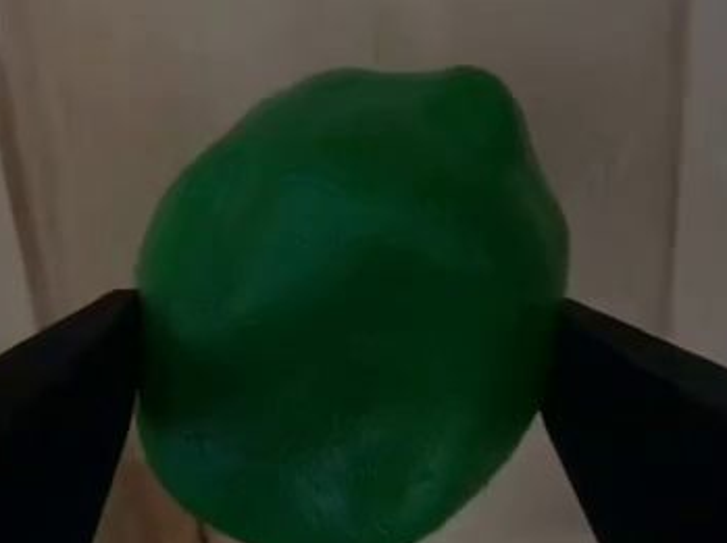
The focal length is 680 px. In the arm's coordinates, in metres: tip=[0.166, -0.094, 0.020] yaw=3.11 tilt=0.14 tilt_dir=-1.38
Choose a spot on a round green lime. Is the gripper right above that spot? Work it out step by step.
Round green lime: at (346, 311)
Going straight down, the gripper lands at: (346, 329)
Gap right in the picture: about -0.001 m
Gap up in the picture: about 0.010 m
Picture right, in the arm's axes = (cos(yaw), sin(yaw)) = (cos(3.11), sin(3.11)) = (-1.000, 0.032)
Picture up, in the arm's axes = (-sin(yaw), cos(yaw)) = (-0.032, -1.000)
Move = gap right * picture right + gap up * picture up = -0.001 * (-1.000, 0.032) + 0.010 * (-0.032, -1.000) = (0.001, -0.010) m
New position = tip + move = (0.166, -0.094) + (0.001, -0.010) = (0.167, -0.104) m
Length of the move = sqrt(0.001^2 + (-0.010)^2) = 0.010 m
Lined up (within 0.02 m)? 0.010 < 0.02, so yes
